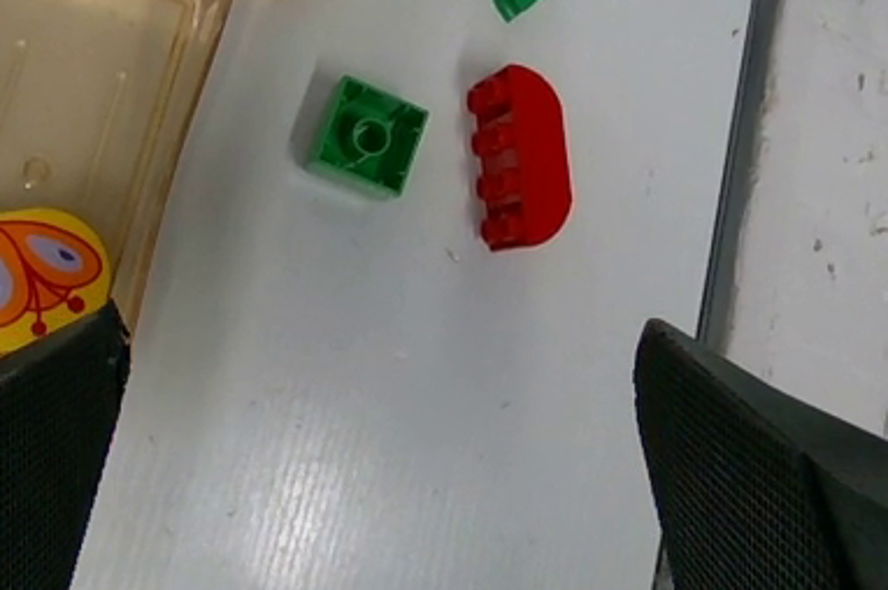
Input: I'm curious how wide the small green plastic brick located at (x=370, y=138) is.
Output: 3.2 centimetres
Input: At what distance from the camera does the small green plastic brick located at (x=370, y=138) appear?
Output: 31.0 centimetres
